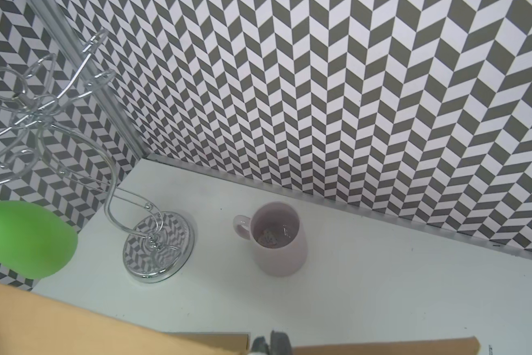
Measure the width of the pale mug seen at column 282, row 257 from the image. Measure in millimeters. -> 97 millimeters
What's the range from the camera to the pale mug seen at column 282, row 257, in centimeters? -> 45.2 centimeters
